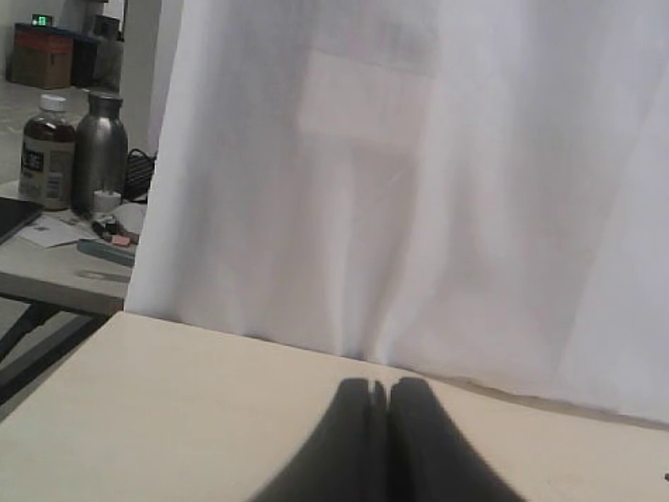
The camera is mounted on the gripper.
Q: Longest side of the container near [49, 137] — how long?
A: 16.5 cm
